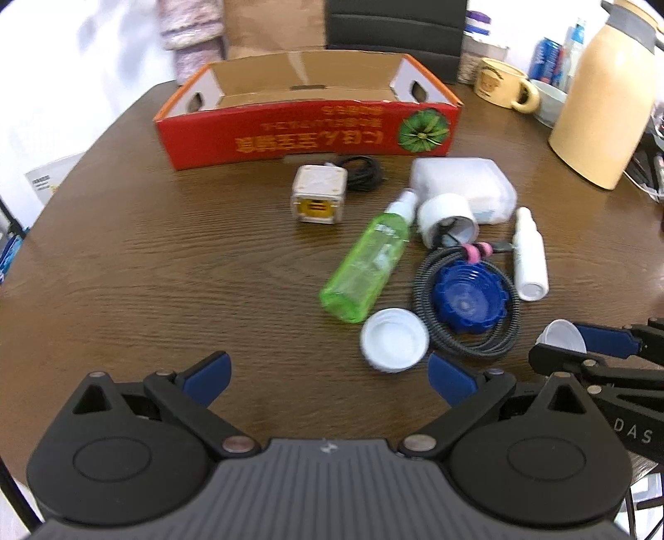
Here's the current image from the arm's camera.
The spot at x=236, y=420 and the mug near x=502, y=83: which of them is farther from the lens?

The mug near x=502, y=83.

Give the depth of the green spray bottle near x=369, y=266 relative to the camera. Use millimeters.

200 millimeters.

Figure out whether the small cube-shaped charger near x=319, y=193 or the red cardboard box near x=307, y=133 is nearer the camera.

The small cube-shaped charger.

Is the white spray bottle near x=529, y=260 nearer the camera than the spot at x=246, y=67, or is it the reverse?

The white spray bottle near x=529, y=260.

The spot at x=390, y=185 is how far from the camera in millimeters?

294 millimeters.

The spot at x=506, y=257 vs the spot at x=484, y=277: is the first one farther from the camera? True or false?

True.

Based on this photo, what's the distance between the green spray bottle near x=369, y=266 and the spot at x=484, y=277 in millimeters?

89 millimeters.

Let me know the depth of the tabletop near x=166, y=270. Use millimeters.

235 millimeters.

